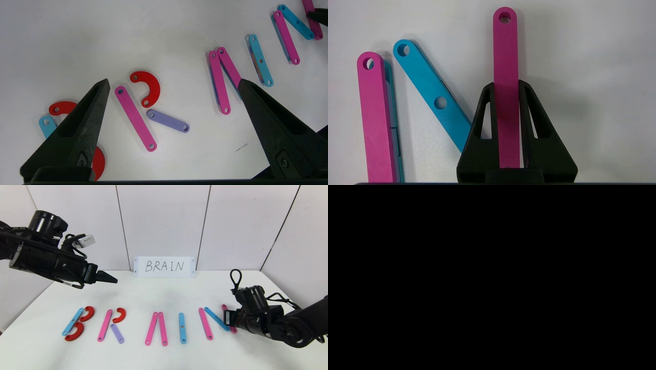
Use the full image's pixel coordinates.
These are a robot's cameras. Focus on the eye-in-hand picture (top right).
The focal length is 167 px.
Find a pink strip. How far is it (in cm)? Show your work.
Position in the image: (505, 51)
Endpoints: (493, 87), (518, 87)
Apparent size = 518 − 493 = 25 px
True size ≈ 1.7 cm
Distance = focal length × true size / apparent size = 167 × 1.7 / 25 = 11.4 cm
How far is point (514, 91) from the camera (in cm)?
12.1
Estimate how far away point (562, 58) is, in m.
0.127
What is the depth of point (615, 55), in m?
0.124
